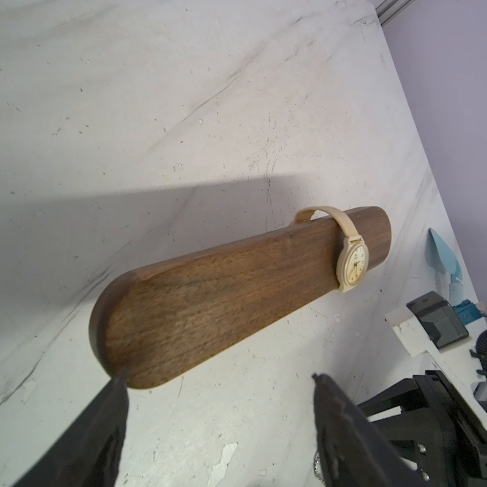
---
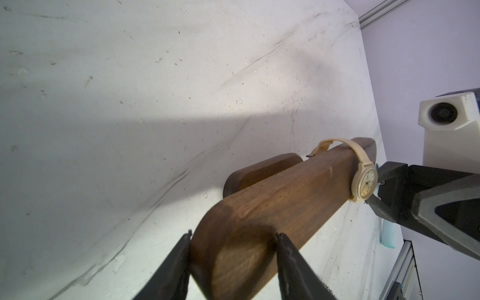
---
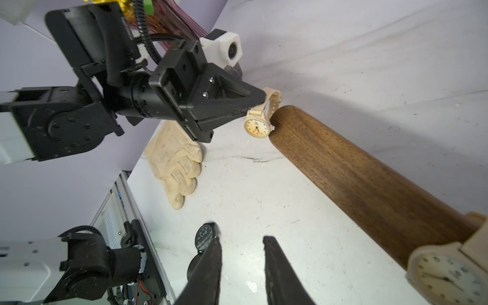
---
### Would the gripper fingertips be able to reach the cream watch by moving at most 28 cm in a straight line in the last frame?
yes

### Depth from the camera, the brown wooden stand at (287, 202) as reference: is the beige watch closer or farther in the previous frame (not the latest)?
farther

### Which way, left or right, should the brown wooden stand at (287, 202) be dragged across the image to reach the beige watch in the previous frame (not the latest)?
right

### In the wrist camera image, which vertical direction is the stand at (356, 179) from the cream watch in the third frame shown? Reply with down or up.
down

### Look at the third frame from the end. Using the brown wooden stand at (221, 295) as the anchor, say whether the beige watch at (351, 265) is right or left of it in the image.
right

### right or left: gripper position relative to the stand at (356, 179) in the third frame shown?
left

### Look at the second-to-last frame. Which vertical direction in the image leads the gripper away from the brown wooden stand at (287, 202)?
down

